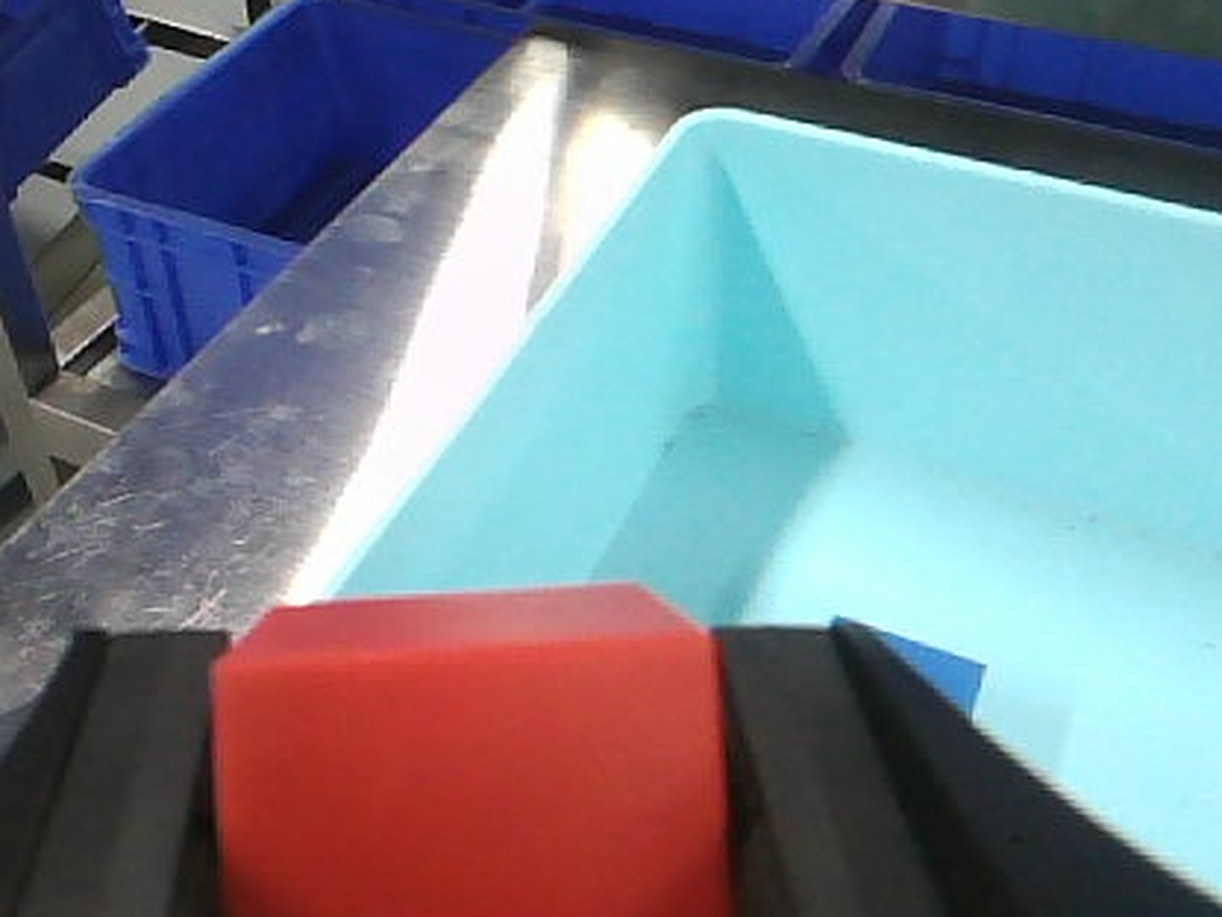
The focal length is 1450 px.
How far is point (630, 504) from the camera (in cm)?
40.8
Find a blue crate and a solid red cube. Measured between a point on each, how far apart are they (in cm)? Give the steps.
Blue crate: pixel (233, 174), depth ≈ 110.4 cm
Solid red cube: pixel (474, 780), depth ≈ 9.2 cm
Gap in the image plane ≈ 23.1 cm
Depth gap = 110.4 - 9.2 = 101.2 cm
Straight-line distance = √(gap in the image plane² + depth gap²) = √(23.1² + 101.2²) = 103.8 cm
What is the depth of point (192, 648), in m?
0.10
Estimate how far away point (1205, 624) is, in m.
0.37
